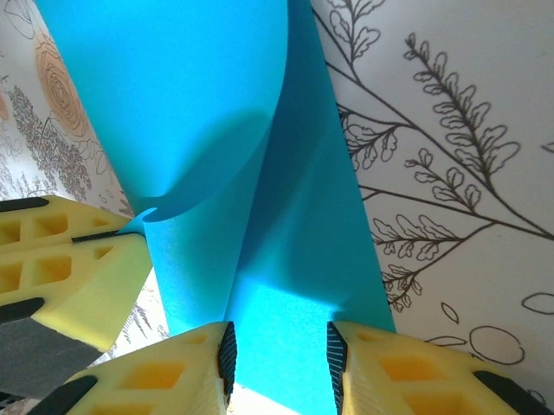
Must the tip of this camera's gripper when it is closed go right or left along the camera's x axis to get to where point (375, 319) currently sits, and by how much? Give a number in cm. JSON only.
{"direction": "right", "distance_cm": 2.2}

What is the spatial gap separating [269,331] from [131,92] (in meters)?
0.09

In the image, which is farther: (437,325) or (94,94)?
(94,94)

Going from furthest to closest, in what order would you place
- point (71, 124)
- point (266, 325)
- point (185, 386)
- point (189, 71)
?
point (71, 124), point (266, 325), point (189, 71), point (185, 386)

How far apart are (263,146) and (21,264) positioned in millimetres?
86

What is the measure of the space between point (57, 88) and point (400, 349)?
163 mm

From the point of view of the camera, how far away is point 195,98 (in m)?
0.09

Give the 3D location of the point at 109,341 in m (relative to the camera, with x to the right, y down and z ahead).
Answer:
(-0.058, 0.046, 0.114)

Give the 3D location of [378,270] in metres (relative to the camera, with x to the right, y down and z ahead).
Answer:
(0.022, 0.014, 0.075)

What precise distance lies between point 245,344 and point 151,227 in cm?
5.4

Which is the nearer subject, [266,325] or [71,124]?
[266,325]

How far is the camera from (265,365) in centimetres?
12.3

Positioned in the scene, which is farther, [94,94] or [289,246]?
[94,94]

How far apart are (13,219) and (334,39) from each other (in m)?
0.12

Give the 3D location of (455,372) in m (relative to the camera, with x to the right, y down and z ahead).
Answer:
(0.033, 0.031, 0.063)

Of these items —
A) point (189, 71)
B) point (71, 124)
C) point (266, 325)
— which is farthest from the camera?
point (71, 124)

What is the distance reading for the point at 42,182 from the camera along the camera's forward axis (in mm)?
219

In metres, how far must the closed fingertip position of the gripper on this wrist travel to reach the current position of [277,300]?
0.01

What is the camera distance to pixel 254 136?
0.08 m

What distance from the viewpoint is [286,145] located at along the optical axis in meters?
0.08

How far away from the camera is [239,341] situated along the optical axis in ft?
0.41

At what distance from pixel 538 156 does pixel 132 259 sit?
11.6 centimetres

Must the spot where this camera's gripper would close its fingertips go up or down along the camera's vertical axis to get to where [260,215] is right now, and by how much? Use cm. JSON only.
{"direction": "up", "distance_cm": 3.3}

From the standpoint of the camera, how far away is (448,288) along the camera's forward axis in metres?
0.07

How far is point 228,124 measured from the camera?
0.276ft

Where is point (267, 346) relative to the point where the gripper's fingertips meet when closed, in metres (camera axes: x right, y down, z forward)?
(-0.005, 0.012, 0.022)

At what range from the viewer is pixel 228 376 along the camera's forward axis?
82mm
